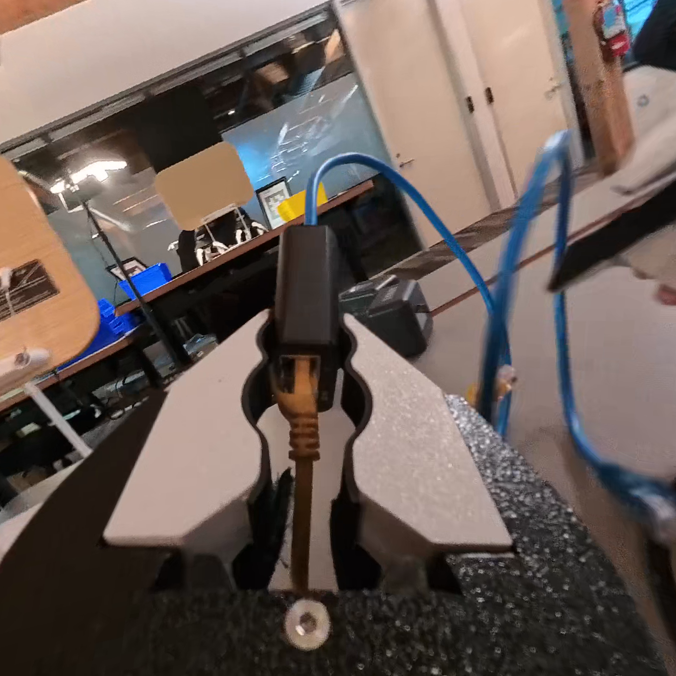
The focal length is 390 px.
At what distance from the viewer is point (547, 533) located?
0.216 feet

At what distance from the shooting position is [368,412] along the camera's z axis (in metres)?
0.089

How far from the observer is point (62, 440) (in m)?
1.987

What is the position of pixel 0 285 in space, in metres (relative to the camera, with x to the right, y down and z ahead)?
(-0.320, -0.048, 0.339)

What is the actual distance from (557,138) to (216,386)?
0.717 feet

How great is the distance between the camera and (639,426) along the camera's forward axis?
0.706ft

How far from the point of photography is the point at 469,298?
48.5 cm

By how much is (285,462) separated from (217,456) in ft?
0.845

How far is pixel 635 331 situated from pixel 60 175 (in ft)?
5.456

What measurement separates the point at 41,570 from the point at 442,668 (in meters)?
0.057

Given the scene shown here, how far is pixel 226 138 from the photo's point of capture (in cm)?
365.2

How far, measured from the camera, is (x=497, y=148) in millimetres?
4405

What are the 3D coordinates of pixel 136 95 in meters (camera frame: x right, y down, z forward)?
(-1.751, -2.060, 3.279)

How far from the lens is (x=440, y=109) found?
4.213 m
